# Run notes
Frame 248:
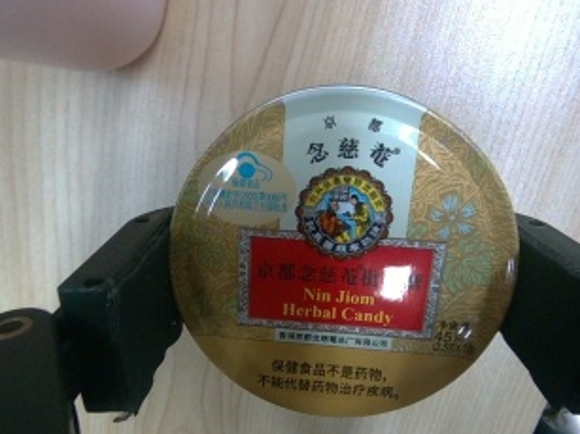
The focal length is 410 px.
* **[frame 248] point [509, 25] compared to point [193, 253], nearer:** point [193, 253]
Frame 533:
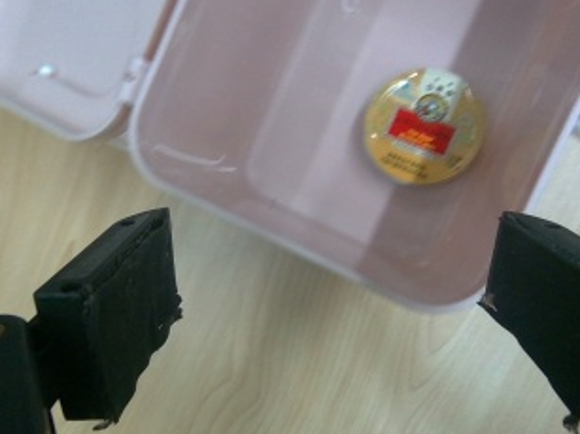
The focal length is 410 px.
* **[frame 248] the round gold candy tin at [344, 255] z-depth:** 0.080 m
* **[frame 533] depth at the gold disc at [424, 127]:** 0.259 m
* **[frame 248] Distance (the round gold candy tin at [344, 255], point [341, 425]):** 0.102 m
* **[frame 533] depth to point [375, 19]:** 0.272 m
